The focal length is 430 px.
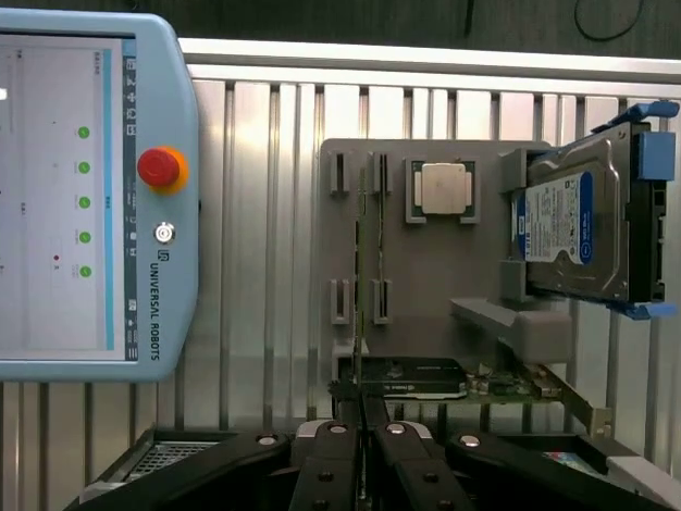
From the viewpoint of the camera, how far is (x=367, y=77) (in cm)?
38.5

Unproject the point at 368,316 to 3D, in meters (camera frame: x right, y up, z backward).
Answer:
(0.024, -0.054, -0.376)

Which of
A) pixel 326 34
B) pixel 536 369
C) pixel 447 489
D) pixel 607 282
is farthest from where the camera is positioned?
pixel 326 34

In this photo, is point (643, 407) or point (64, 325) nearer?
point (64, 325)

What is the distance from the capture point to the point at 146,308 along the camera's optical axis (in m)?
0.344

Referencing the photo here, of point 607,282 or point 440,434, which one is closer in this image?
point 607,282

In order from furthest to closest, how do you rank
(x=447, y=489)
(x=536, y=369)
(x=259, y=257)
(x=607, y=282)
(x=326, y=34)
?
1. (x=326, y=34)
2. (x=259, y=257)
3. (x=536, y=369)
4. (x=607, y=282)
5. (x=447, y=489)

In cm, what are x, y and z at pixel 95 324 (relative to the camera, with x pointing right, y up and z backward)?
(-20.2, -5.7, -34.9)

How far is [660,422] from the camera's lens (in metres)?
0.399

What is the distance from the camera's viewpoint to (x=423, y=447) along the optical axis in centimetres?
9.9

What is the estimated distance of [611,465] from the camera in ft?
1.093

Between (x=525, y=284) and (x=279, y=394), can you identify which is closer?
(x=525, y=284)

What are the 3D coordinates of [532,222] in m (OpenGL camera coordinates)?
(0.152, 0.026, -0.339)

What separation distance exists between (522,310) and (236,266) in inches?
10.26

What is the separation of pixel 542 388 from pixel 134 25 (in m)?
0.416

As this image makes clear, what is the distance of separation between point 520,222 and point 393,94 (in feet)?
0.522

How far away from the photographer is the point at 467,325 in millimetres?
381

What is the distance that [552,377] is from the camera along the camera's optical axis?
31.8cm

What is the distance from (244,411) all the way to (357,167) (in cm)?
24.0

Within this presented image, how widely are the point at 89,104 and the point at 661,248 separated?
1.347ft

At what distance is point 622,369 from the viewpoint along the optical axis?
39.8 centimetres

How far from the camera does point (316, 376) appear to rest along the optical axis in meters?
0.385

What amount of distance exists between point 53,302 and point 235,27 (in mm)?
1118
